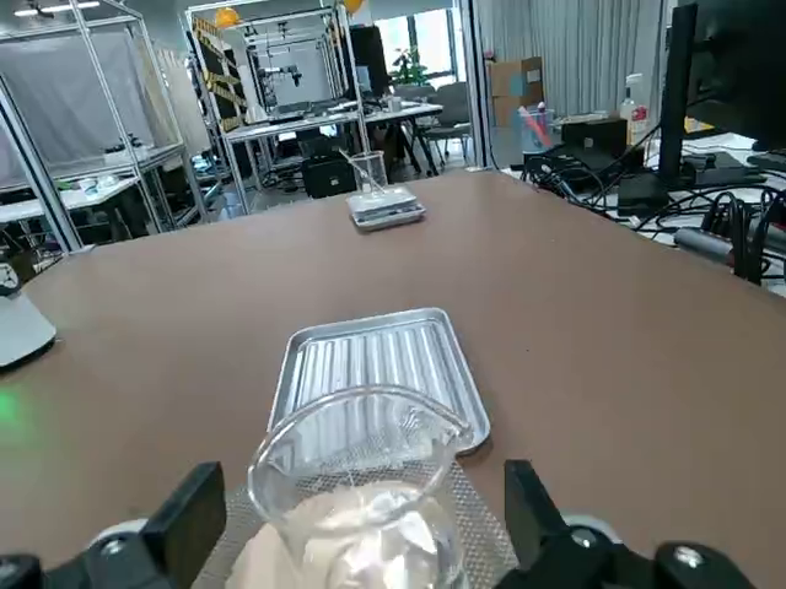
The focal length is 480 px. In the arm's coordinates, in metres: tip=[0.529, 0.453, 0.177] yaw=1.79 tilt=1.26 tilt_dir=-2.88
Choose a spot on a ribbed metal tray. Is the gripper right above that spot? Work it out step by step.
Ribbed metal tray: at (408, 349)
Going straight down, the gripper lands at: (392, 563)
Error right in the image ≈ 0.000 m
Error up in the image ≈ 0.348 m
Image right, in the arm's axes = (cos(yaw), sin(yaw)) = (cos(1.79), sin(1.79)) = (-0.217, 0.976)
Image up, in the arm's axes = (-sin(yaw), cos(yaw)) = (-0.976, -0.217)
Move = error right · image right + error up · image up = 0.000 · (-0.217, 0.976) + 0.348 · (-0.976, -0.217) = (-0.340, -0.076) m
Goal = tip + move = (0.529, 0.453) + (-0.340, -0.076) = (0.189, 0.377) m
Length of the move = √((-0.340)² + (-0.076)²) = 0.348 m
Lined up (within 0.02 m)? 0.348 ≥ 0.02, so no
